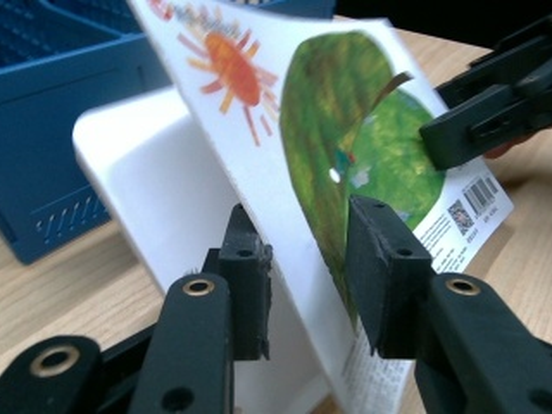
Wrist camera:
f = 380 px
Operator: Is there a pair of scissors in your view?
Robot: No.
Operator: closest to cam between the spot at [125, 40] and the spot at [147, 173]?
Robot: the spot at [147, 173]
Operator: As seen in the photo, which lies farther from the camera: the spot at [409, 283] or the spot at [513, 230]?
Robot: the spot at [513, 230]
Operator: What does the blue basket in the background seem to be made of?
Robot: Plastic.
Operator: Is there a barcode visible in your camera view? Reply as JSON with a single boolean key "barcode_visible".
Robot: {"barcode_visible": true}
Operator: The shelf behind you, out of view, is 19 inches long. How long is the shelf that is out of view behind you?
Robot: The shelf behind me is 19 inches long.
